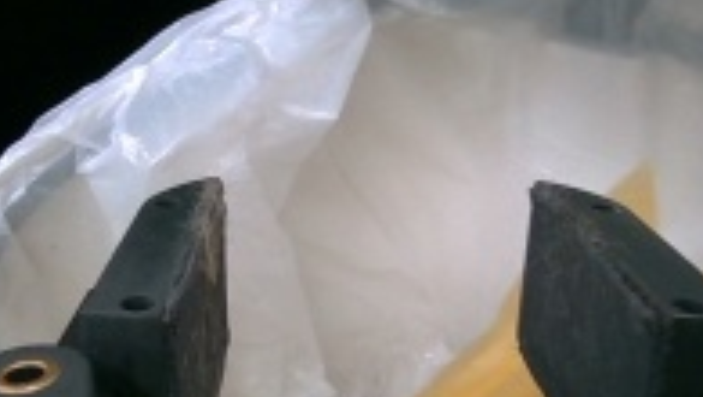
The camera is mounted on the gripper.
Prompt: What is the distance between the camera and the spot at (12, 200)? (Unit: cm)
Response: 21.1

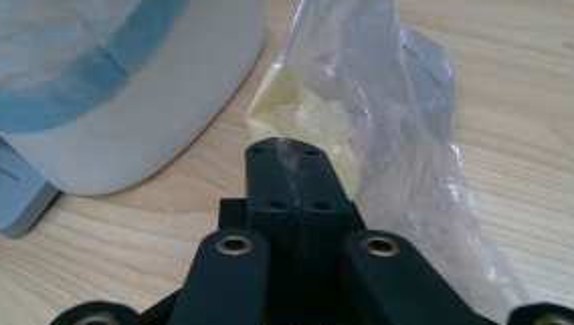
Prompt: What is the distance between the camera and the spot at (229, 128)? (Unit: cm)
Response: 23.7

